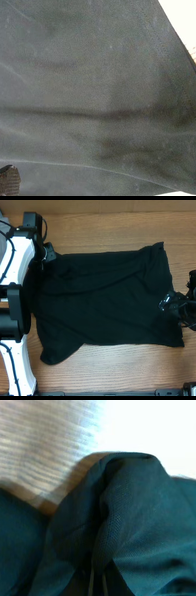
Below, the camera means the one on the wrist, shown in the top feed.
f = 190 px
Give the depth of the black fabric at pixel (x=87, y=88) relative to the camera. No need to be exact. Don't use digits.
eight inches
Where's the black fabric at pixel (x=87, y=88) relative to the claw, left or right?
left
